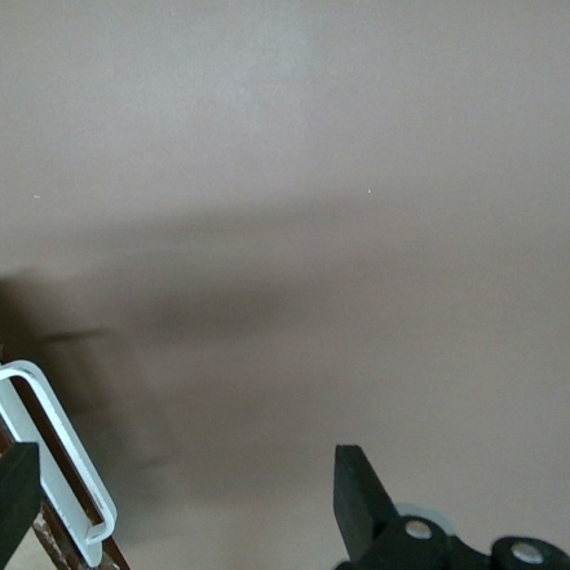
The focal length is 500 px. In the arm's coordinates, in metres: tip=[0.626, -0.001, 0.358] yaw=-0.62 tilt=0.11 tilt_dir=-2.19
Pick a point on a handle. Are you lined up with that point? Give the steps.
Handle: at (49, 447)
Going straight down, the gripper lands at: (206, 222)
Gap right in the image ≈ -0.138 m
Gap up in the image ≈ -0.175 m
Image right, in the arm's axes = (cos(yaw), sin(yaw)) = (cos(-0.62), sin(-0.62)) = (0.814, -0.581)
Image up, in the arm's axes = (-sin(yaw), cos(yaw)) = (0.581, 0.814)
Move = gap right × image right + gap up × image up = -0.138 × (0.814, -0.581) + (-0.175) × (0.581, 0.814) = (-0.214, -0.062) m
New position = tip + move = (0.626, -0.001) + (-0.214, -0.062) = (0.412, -0.063) m
Length of the move = √((-0.214)² + (-0.062)²) = 0.223 m
Lined up (within 0.02 m)? 0.223 ≥ 0.02, so no
